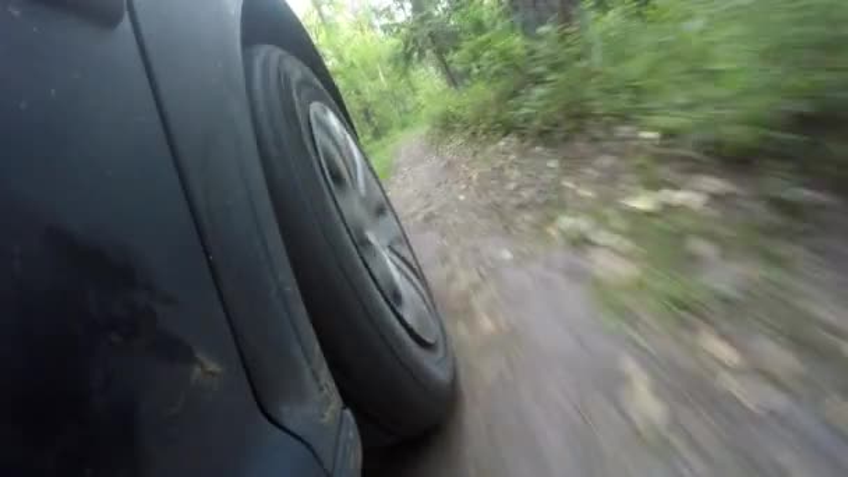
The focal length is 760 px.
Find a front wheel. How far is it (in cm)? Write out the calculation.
Location: (350, 254)
Opposite edges: (264, 45), (420, 433)
Size in pixels = √((420 - 264)² + (433 - 45)²) = 418 px
True size ≈ 63.0 cm
Depth = focal length · true size / size in pixels = 760 · 63.0 / 418 = 114.5 cm
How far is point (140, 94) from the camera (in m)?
0.891
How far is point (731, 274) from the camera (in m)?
1.379
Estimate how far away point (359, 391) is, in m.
1.119
